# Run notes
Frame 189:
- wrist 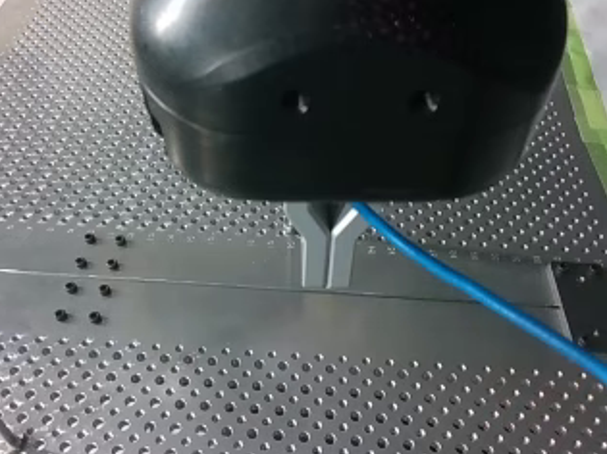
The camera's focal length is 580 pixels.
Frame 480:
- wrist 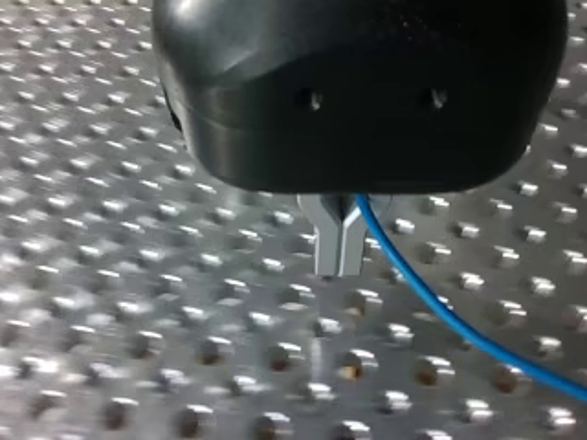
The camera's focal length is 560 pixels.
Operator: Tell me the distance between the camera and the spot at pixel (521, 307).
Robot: 159 millimetres
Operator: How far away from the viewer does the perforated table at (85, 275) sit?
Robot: 177 millimetres
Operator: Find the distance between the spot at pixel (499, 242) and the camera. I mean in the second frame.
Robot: 175 millimetres
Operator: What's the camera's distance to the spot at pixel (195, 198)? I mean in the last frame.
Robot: 197 millimetres
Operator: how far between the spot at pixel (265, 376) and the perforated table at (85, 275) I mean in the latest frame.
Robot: 69 millimetres
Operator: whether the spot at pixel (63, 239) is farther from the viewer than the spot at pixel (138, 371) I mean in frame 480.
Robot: yes
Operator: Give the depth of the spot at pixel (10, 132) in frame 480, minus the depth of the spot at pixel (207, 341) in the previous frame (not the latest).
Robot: -274 millimetres
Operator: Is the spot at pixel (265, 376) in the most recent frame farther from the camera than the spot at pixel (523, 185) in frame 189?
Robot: no
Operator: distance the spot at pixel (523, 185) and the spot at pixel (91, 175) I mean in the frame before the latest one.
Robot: 469 millimetres
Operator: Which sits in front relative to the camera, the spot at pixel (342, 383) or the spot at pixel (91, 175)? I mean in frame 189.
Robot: the spot at pixel (342, 383)
